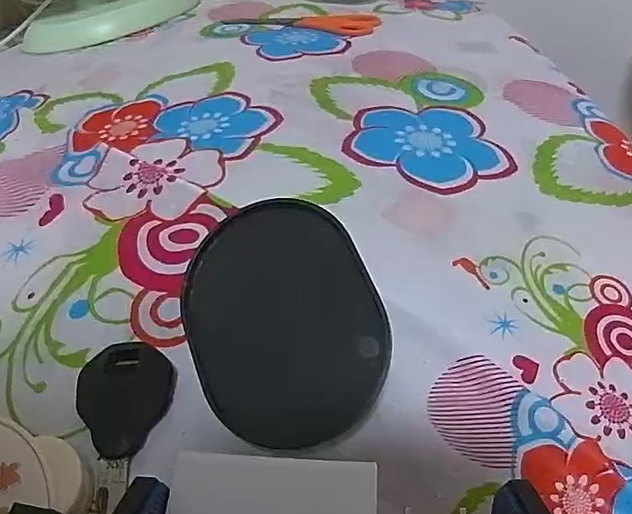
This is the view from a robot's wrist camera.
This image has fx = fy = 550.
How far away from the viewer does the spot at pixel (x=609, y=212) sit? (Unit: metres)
0.219
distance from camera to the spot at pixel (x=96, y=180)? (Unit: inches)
9.8
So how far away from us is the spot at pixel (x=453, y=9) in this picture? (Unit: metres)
0.447
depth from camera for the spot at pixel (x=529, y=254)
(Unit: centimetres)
19.9
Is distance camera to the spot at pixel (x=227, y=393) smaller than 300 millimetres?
yes
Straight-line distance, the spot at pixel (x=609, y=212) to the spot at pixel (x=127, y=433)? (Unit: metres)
0.209
